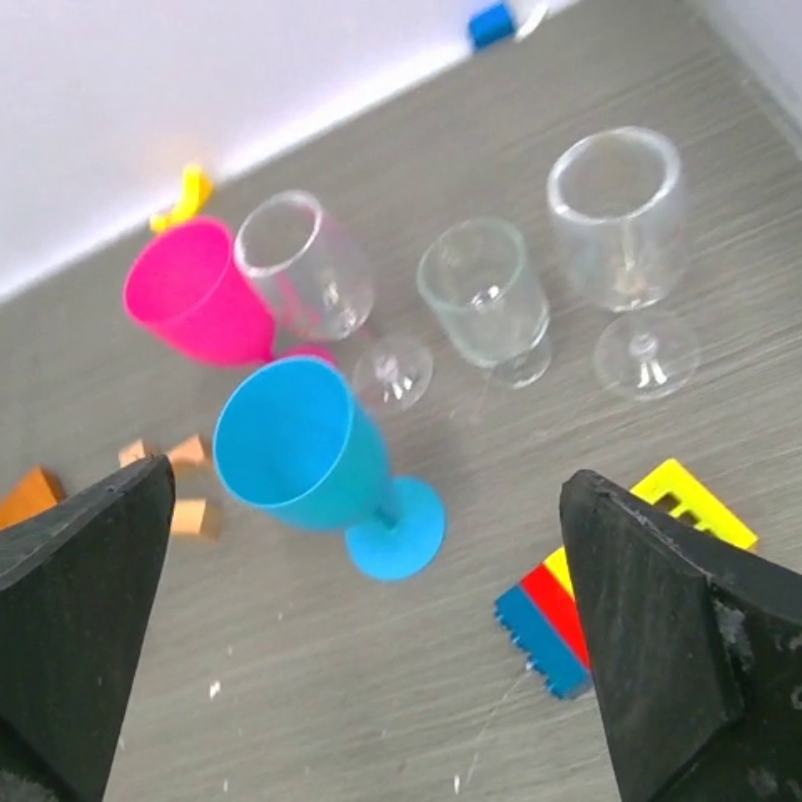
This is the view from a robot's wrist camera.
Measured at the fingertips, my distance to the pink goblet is 39 cm.
